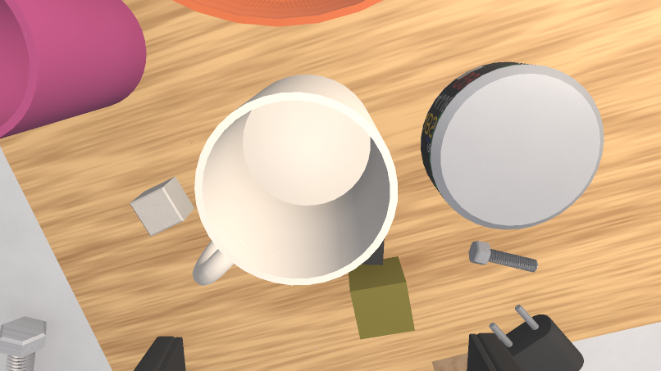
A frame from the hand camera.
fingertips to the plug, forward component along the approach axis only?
10.2 centimeters
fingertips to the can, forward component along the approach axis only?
8.3 centimeters
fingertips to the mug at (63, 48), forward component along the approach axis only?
3.9 centimeters
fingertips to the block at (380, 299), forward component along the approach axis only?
9.2 centimeters
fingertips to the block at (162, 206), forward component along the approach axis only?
10.1 centimeters
